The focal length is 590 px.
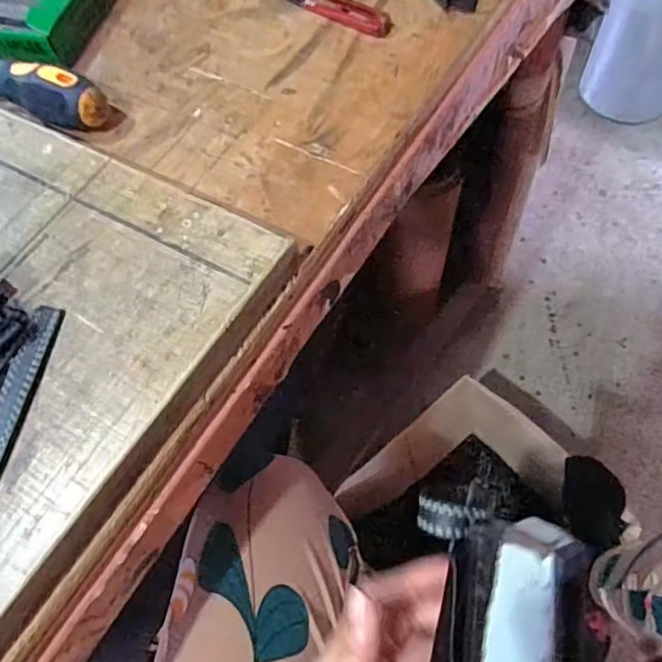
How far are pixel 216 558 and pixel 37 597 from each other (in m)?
0.175

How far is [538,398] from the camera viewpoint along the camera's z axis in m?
1.136

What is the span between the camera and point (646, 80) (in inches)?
55.22

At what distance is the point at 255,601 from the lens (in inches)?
15.59

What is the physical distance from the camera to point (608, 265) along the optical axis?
50.14 inches

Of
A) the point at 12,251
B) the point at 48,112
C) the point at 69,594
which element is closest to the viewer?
the point at 69,594

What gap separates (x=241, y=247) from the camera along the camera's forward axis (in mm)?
316

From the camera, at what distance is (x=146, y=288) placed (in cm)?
30.8

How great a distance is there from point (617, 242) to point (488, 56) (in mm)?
997

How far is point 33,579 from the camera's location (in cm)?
24.2

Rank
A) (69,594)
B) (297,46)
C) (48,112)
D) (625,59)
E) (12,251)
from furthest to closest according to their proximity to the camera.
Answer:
(625,59) > (297,46) > (48,112) > (12,251) > (69,594)

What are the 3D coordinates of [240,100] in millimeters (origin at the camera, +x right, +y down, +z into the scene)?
(-60, -152, 409)

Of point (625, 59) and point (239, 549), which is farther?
point (625, 59)

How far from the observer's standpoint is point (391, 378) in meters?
1.027

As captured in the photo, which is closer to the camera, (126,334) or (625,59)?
(126,334)

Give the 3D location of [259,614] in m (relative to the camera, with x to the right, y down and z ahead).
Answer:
(-0.049, 0.196, 0.393)

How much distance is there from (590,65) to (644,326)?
0.713 m

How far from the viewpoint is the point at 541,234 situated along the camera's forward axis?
1339mm

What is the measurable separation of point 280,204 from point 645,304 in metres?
1.110

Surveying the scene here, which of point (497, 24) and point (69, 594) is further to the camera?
point (497, 24)

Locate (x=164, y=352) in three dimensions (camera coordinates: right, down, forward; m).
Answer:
(-0.080, 0.011, 0.288)

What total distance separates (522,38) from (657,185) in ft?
3.438

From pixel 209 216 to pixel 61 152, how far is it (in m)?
0.110
